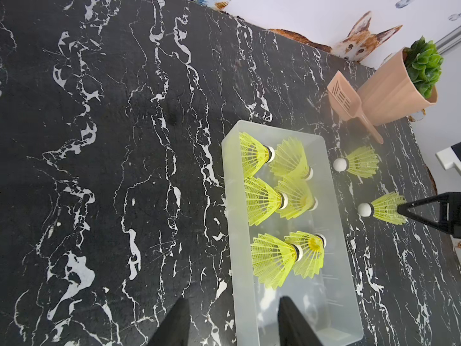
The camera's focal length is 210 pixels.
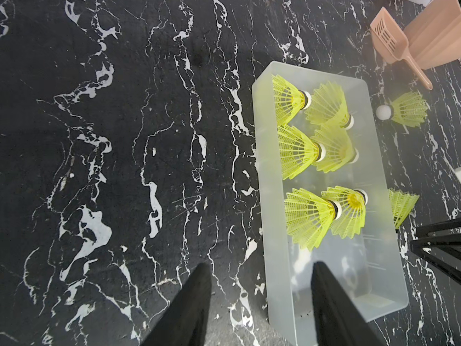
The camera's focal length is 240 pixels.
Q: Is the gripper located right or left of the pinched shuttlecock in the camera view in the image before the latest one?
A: left
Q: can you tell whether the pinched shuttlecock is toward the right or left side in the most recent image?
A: right
